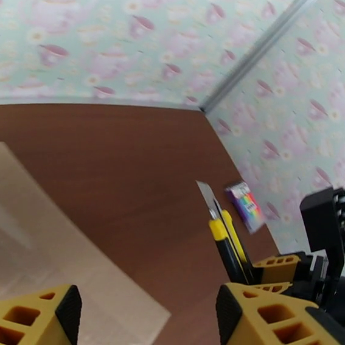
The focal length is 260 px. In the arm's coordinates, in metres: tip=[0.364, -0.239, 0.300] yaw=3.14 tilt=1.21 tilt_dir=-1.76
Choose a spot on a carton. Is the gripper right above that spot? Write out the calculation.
Carton: pixel (11, 230)
Spot straight below the gripper: (83, 315)
Error right in the picture ≈ -0.071 m
Error up in the picture ≈ 0.056 m
Picture right, in the arm's axes = (cos(yaw), sin(yaw)) = (cos(3.14), sin(3.14)) = (-1.000, 0.002)
Picture up, in the arm's axes = (-sin(yaw), cos(yaw)) = (-0.002, -1.000)
Move = error right × picture right + error up × picture up = -0.071 × (-1.000, 0.002) + 0.056 × (-0.002, -1.000) = (0.071, -0.056) m
Goal = tip + move = (0.364, -0.239) + (0.071, -0.056) = (0.435, -0.295) m
Distance to move = √(0.071² + (-0.056)²) = 0.090 m
Lined up (within 0.02 m)? 0.090 ≥ 0.02, so no
